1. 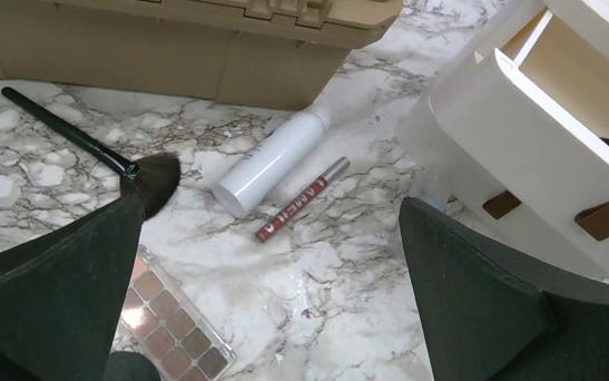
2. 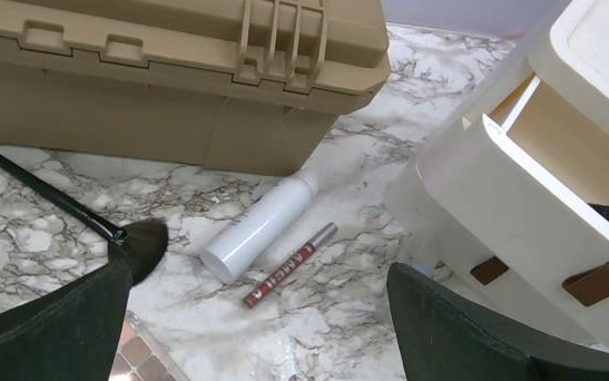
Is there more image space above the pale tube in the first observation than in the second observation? No
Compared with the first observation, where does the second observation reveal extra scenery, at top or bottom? Top
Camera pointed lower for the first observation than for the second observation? Yes
